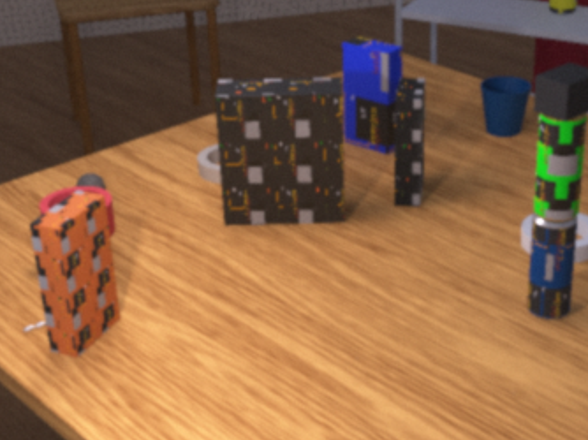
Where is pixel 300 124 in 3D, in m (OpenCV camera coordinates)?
(0.009, -0.131, 1.546)

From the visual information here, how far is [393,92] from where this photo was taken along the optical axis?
1780mm

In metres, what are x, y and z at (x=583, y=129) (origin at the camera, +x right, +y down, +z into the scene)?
(0.328, -0.103, 1.258)

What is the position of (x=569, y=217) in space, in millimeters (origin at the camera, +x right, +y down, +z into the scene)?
(322, -3, 1302)

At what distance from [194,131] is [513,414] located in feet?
2.986

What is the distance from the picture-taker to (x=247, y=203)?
1.604 m

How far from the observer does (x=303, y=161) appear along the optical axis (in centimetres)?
157.2

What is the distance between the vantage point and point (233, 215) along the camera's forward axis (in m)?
1.614

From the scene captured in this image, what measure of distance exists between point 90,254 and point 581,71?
1.970ft

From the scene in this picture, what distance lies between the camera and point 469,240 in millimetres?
1555

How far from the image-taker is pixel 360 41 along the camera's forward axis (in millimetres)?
1794

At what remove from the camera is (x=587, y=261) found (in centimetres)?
149.0

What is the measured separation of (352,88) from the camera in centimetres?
181.5

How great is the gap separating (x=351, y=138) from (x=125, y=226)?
0.427 metres

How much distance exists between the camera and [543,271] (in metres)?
1.336
